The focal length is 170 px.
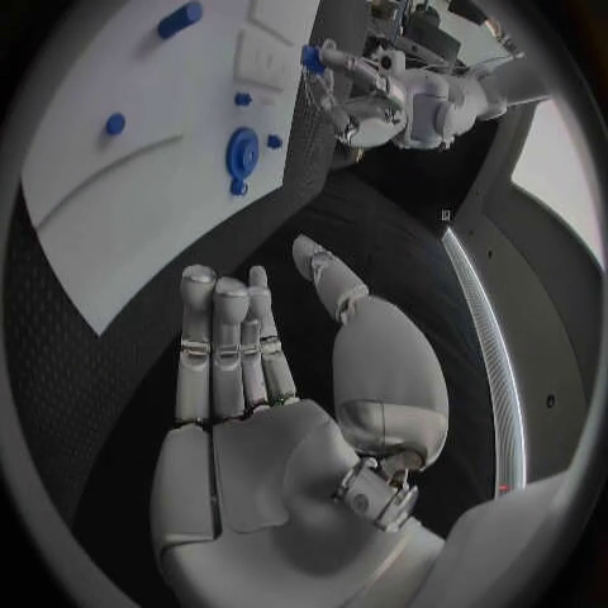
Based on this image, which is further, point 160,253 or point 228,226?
point 228,226

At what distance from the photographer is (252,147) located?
19.1 centimetres

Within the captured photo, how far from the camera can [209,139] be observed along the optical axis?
14.5 centimetres

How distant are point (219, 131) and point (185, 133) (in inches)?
1.92

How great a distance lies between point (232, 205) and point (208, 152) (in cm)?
8.9

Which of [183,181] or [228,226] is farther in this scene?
[228,226]

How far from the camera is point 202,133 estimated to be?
0.132 m

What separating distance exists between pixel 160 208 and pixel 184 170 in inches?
1.61

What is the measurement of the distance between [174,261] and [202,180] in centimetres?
8.7

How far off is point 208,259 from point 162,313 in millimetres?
96

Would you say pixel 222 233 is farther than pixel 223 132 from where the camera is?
Yes

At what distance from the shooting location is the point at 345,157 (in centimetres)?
120.9

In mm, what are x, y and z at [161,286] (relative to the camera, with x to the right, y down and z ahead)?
(-173, -16, 174)

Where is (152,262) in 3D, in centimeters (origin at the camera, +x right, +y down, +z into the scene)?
(-16.2, -3.6, 14.7)

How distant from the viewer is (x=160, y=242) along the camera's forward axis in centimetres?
14.7

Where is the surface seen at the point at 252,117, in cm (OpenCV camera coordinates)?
(-6.4, -20.7, 18.0)

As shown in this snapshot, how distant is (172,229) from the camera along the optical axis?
0.518 ft

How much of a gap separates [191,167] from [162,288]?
122mm

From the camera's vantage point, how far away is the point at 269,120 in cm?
21.2

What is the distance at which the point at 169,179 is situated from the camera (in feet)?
0.409

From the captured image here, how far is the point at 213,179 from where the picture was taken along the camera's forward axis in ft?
0.592
